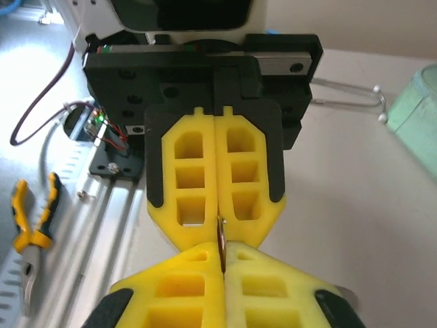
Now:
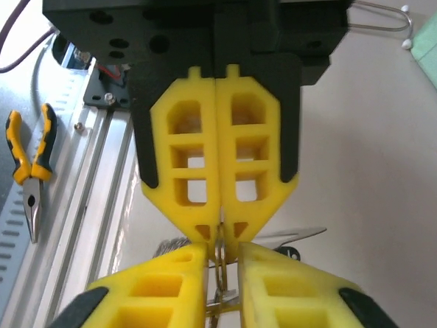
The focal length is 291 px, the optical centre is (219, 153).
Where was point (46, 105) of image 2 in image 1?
[53, 173]
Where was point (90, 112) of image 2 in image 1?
[94, 181]
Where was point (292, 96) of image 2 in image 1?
moved
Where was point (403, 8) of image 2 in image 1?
[375, 88]
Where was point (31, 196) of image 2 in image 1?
[29, 264]
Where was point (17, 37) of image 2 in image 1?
[32, 114]
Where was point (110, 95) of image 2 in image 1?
[114, 165]
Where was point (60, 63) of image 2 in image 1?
[68, 136]
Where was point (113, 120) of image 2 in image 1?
[115, 189]
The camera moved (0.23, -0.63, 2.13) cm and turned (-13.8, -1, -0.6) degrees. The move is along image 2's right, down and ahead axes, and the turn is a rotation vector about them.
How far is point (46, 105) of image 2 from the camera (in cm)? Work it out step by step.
In image 1: (53, 173)
Lens distortion: small
Corrected for the turn = (53, 173) rotated by (13.8, 1, 0.6) degrees = (58, 101)
Disparity in x = 58 − 46 = 12 px
Pixels from centre = 58 − 219 = -161 px
Depth = (focal length × move right − pixels from centre × move ahead) ÷ disparity = (291 × 0.23 − (-161) × 2.13) ÷ 12 = (66.93 − (-342.93)) ÷ 12 = 409.86 ÷ 12 = 34.2 cm
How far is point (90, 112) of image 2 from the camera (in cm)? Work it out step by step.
In image 1: (94, 181)
Lens distortion: small
Corrected for the turn = (94, 181) rotated by (13.8, 1, 0.6) degrees = (99, 109)
Disparity in x = 99 − 90 = 9 px, too small to triangulate
Depth ≈ 36.0 cm
